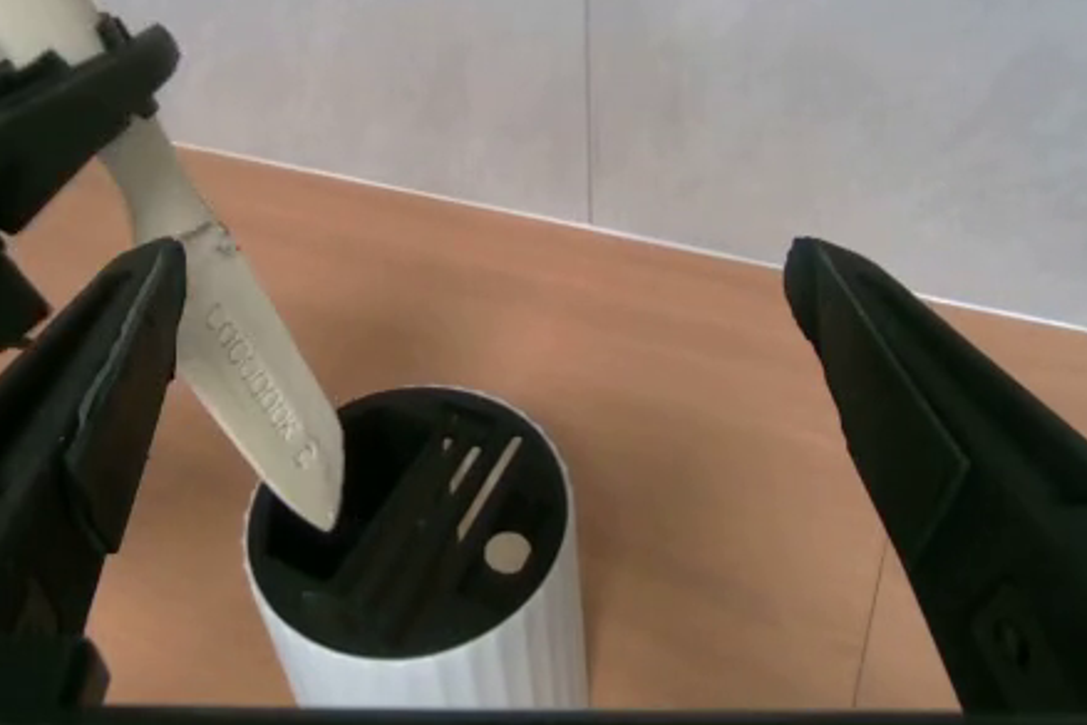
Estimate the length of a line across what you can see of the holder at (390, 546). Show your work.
Real size: about 14.6 cm
Endpoints: (244, 546), (577, 546)
Apparent size = 577 - 244 = 333 px
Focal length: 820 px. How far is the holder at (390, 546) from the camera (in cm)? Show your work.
Depth = focal length * real size / apparent size = 820 * 14.6 / 333 = 36.0 cm
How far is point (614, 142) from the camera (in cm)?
77.3
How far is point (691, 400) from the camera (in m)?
0.666
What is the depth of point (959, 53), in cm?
57.6
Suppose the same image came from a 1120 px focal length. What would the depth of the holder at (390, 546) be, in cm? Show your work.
Depth = focal length * real size / apparent size = 1120 * 14.6 / 333 = 49.1 cm
